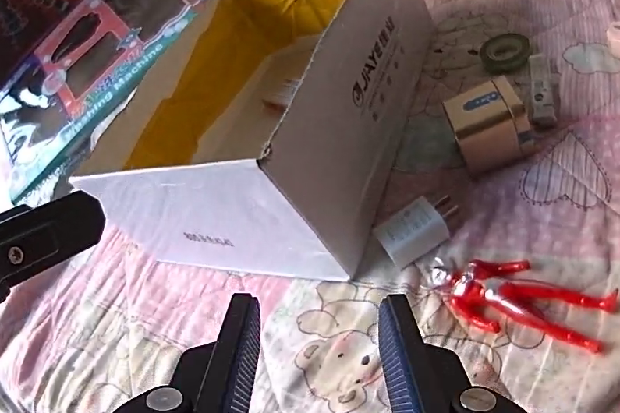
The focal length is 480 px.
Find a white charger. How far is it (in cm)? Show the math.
Position in the image: (412, 231)
Edge pixels: (406, 206), (433, 248)
Size in the image = √((433 − 406)² + (248 − 206)²) = 50 px
Actual size ≈ 3.3 cm
Distance = focal length × actual size ÷ size in the image = 480 × 3.3 ÷ 50 = 31.7 cm
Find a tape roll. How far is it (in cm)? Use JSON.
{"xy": [506, 50], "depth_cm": 40.2}
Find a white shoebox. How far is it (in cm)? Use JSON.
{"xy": [365, 136], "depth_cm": 33.9}
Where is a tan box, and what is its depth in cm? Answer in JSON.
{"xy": [491, 122], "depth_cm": 29.9}
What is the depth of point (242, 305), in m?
0.11
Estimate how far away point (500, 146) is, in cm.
30.9
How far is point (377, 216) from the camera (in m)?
0.35
